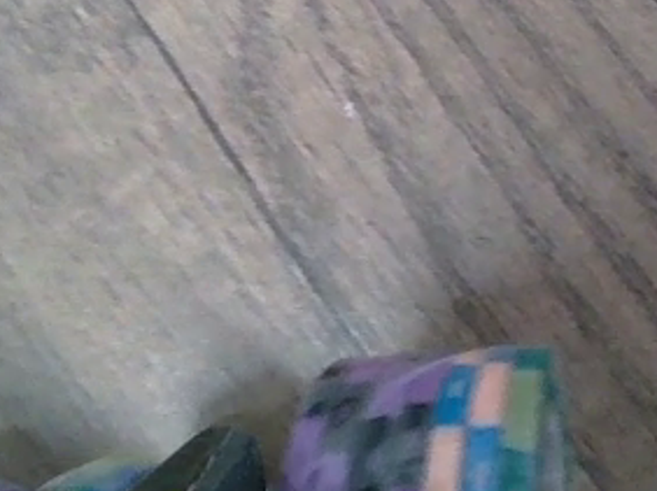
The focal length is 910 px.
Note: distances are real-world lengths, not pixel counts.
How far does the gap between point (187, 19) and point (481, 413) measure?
7.7 cm

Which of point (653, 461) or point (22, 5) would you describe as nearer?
point (653, 461)

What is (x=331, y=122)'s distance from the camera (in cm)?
13.1

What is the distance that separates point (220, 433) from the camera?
94 millimetres

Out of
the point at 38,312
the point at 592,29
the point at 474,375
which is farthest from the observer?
the point at 38,312

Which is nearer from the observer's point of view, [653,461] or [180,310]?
[653,461]

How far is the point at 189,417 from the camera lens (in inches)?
5.43

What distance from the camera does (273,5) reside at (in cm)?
13.4

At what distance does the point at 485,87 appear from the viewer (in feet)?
0.406

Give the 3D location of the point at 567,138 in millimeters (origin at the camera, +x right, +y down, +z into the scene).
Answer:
(33, -15, 120)

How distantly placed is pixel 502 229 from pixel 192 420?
0.053m

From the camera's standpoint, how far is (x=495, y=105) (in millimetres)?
124

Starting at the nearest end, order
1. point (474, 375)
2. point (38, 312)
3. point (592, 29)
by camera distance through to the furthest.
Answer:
1. point (474, 375)
2. point (592, 29)
3. point (38, 312)

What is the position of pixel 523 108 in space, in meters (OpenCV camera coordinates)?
(0.027, -0.019, 0.122)

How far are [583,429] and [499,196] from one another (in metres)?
0.033

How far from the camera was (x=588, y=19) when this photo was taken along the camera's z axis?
119 mm

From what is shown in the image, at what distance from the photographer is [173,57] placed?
0.456 feet

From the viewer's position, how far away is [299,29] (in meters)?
0.133

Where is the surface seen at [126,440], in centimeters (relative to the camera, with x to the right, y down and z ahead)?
(-2.9, 2.8, 14.1)

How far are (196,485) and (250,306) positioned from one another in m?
0.053

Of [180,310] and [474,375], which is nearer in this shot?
[474,375]

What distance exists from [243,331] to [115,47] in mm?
48

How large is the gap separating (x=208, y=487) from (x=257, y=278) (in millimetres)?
52
